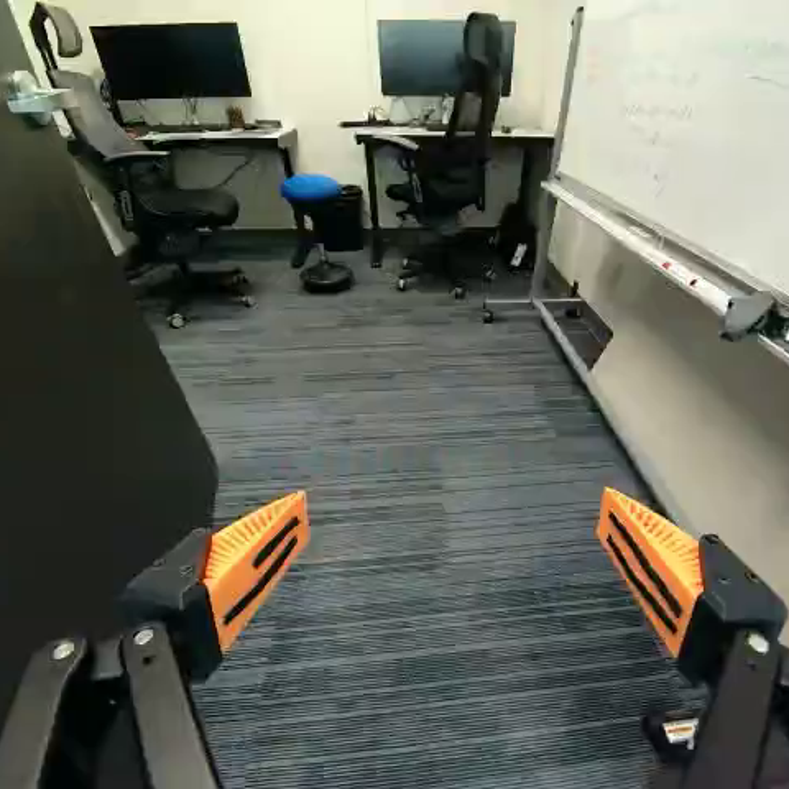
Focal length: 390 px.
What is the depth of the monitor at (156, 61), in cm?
224.3
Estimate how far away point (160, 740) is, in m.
0.08
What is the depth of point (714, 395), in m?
1.06
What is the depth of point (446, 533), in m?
1.16
